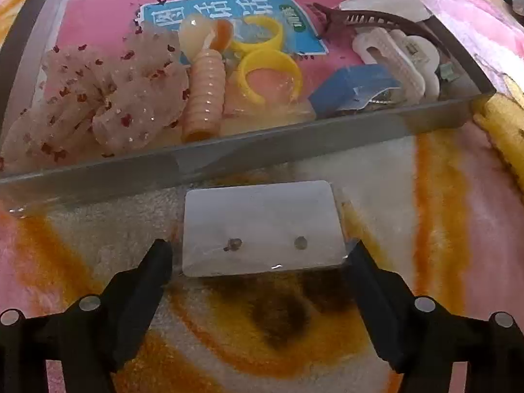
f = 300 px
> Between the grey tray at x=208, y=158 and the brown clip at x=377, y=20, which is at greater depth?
the brown clip
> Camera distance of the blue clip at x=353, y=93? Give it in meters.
around 0.127 m
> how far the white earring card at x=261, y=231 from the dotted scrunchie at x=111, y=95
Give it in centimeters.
around 8.3 cm
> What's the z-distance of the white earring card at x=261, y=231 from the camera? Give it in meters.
around 0.113 m
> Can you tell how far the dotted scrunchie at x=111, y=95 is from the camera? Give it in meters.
around 0.112 m
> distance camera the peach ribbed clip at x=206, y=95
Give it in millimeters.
around 134 mm
